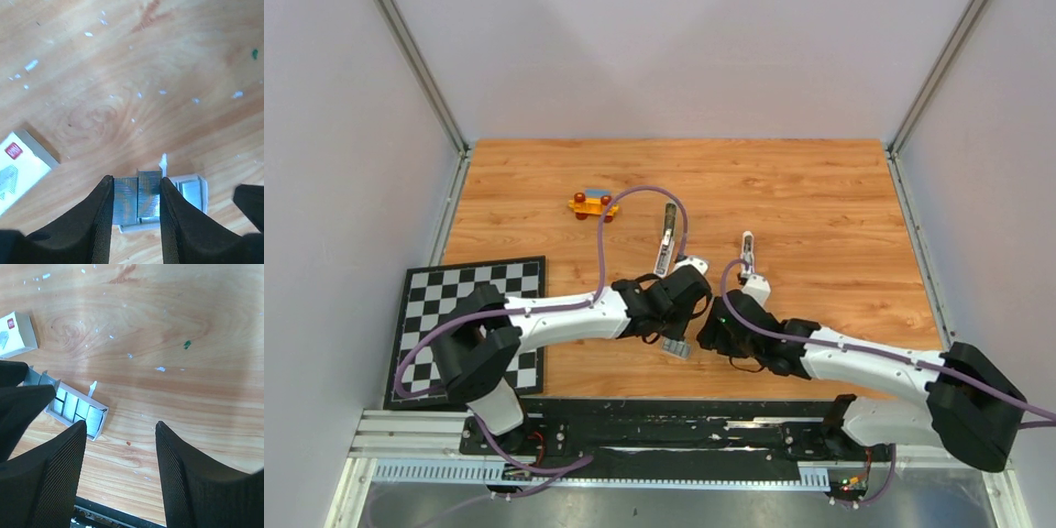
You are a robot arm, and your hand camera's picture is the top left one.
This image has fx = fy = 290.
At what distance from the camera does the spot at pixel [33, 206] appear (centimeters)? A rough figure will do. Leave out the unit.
20
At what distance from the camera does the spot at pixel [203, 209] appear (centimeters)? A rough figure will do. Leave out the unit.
19
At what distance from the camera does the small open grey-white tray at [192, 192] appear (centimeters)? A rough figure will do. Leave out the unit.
18
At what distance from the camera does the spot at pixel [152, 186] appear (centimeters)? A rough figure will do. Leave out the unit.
15
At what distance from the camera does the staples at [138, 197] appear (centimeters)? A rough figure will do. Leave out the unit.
15
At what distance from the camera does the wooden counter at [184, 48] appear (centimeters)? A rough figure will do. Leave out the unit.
18
